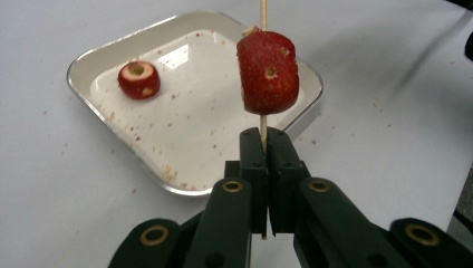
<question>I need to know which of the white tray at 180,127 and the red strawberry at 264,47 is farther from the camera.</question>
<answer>white tray</answer>
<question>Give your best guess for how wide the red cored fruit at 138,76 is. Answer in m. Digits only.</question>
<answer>0.027</answer>
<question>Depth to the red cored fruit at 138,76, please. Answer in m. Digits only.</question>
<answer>0.171</answer>
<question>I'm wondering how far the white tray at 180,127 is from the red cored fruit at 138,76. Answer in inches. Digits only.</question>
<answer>1.8</answer>
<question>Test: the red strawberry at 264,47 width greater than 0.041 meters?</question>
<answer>no</answer>
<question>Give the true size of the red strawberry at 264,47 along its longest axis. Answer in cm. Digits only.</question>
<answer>2.8</answer>
